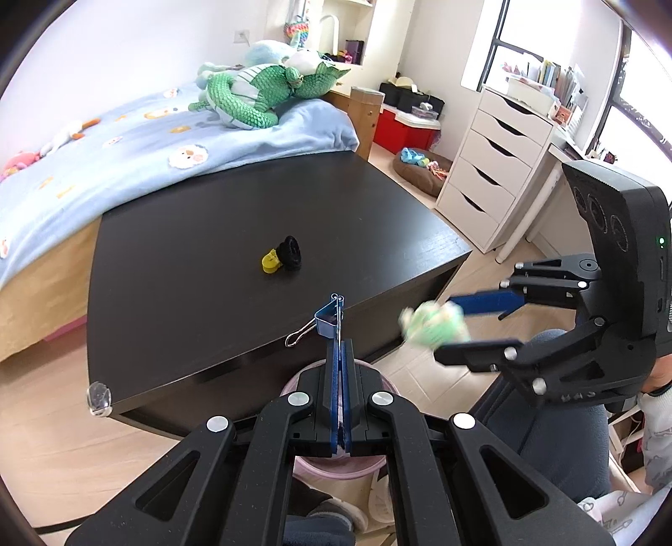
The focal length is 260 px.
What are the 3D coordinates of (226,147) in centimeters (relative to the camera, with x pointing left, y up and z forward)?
(22.7, 27.7, 43.5)

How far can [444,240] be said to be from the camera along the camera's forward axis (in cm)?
40.6

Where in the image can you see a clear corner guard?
(98, 396)

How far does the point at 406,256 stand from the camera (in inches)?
14.23

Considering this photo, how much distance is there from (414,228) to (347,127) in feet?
1.094

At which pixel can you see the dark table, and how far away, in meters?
(209, 259), 0.303 meters

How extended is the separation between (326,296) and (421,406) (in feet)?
1.597

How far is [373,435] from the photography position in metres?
0.067

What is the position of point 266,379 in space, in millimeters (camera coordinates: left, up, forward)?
(113, -149, 377)

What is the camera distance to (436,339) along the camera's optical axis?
152mm

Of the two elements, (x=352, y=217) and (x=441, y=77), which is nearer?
(x=352, y=217)

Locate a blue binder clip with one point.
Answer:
(328,319)

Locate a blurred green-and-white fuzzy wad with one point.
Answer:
[432, 323]

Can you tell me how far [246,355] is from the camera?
9.50 inches

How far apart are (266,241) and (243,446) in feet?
0.995

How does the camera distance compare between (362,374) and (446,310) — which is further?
(446,310)

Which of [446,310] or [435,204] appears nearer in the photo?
[446,310]

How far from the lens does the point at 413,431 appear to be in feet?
0.204

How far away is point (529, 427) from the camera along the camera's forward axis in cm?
17.8

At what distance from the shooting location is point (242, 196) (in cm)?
39.7

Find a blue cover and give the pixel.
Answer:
[126,138]

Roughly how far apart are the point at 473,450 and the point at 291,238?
0.940 ft

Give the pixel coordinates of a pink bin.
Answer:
(337, 466)
